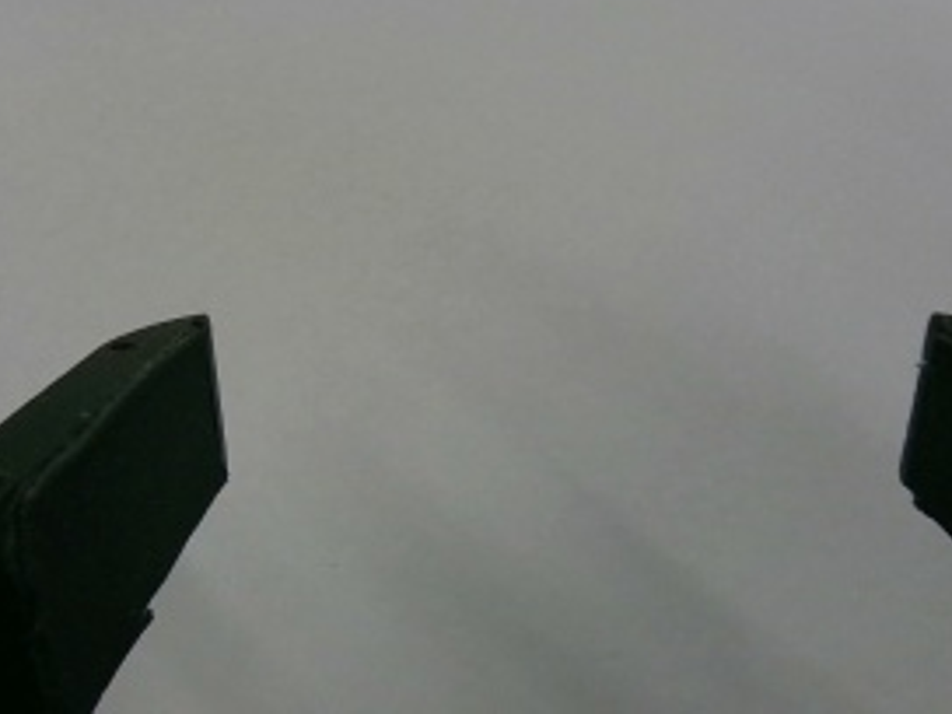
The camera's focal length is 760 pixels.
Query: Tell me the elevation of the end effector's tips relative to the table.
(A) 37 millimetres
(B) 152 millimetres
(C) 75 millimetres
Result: A
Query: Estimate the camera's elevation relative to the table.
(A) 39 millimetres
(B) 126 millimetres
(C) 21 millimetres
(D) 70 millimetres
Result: B
